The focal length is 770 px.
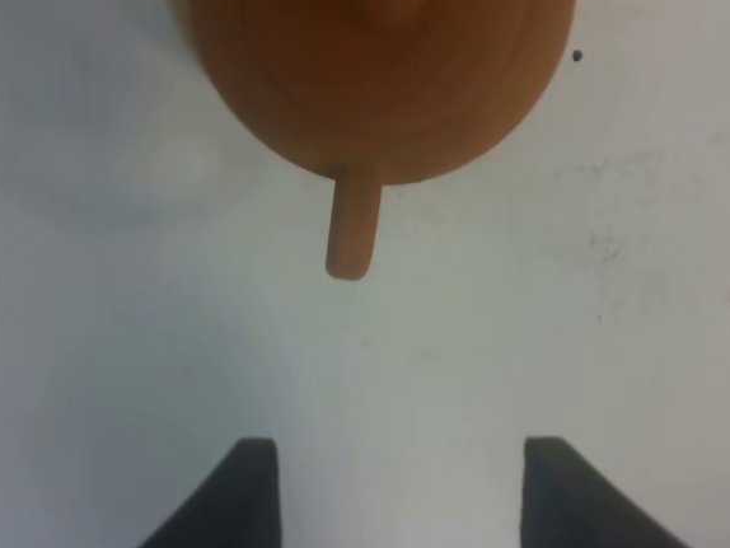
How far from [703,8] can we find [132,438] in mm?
232

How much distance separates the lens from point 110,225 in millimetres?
244

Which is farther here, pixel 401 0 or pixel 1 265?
pixel 1 265

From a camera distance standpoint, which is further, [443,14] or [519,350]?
[519,350]

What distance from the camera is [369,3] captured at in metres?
0.153

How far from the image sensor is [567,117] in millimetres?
235

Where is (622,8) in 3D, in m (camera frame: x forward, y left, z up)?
(0.221, -0.074, 0.076)

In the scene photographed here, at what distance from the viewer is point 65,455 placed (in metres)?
0.281

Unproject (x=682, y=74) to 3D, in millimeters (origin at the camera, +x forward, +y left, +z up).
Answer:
(230, -95, 60)

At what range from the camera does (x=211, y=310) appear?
0.848ft

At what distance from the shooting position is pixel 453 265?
25.5 cm

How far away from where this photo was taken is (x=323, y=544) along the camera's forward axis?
30.6cm

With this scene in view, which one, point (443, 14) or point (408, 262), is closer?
point (443, 14)

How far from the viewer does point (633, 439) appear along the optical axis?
0.949ft

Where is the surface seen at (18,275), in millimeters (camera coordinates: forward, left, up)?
(250, 110, 0)

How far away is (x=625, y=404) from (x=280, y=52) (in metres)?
0.190

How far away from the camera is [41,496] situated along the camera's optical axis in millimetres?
289

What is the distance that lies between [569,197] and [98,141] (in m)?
0.146

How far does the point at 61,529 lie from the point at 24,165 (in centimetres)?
14.3

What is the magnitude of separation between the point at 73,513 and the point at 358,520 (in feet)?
0.348

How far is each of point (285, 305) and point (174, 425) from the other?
62 mm
